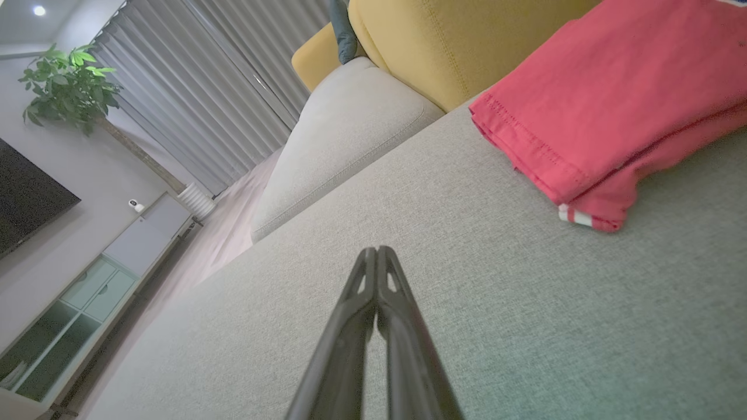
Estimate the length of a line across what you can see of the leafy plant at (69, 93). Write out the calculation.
Actual size ≈ 72.0 cm
Opposite edges: (66, 53), (73, 127)
Size in the image = √((73 − 66)² + (127 − 53)²) = 74 px
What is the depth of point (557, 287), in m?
0.153
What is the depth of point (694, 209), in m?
0.138
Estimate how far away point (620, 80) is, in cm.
16.3
